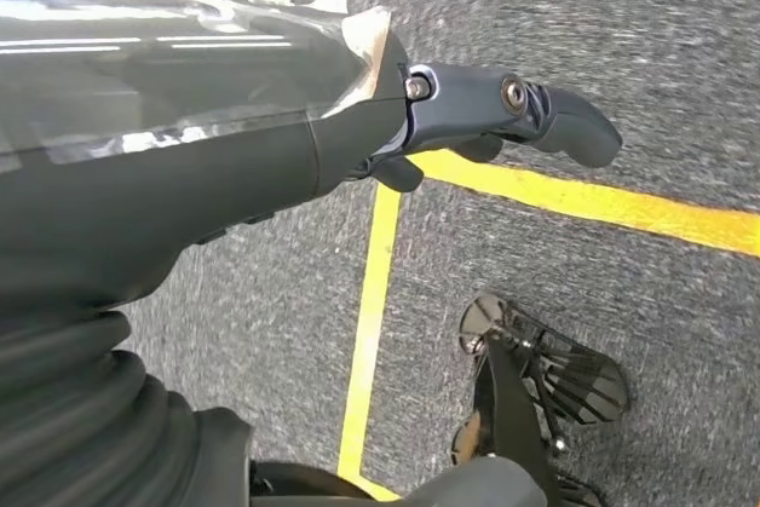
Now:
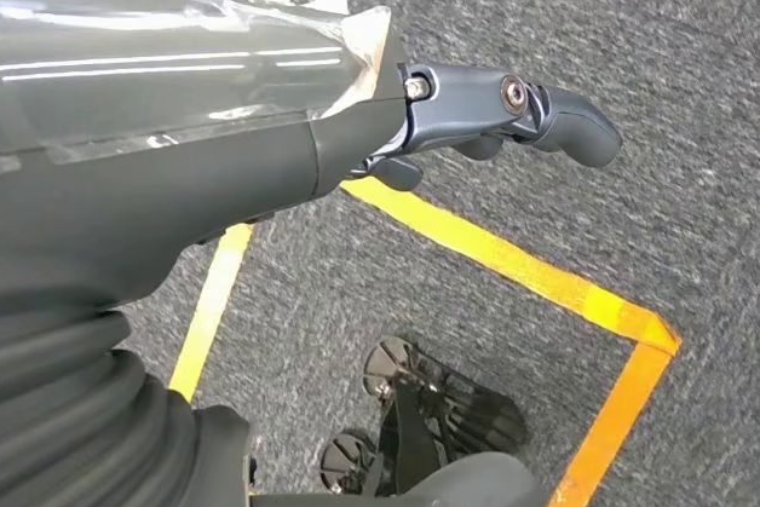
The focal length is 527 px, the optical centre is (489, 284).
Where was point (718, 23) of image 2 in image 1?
out of view
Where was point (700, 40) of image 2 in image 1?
out of view
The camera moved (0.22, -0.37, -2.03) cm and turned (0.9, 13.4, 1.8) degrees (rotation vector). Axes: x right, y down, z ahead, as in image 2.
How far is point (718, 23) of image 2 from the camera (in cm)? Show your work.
In image 1: out of view, so can't triangulate
Estimated depth ≈ 29.5 cm
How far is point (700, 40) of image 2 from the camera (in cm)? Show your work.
In image 1: out of view, so can't triangulate
Estimated depth ≈ 29.8 cm
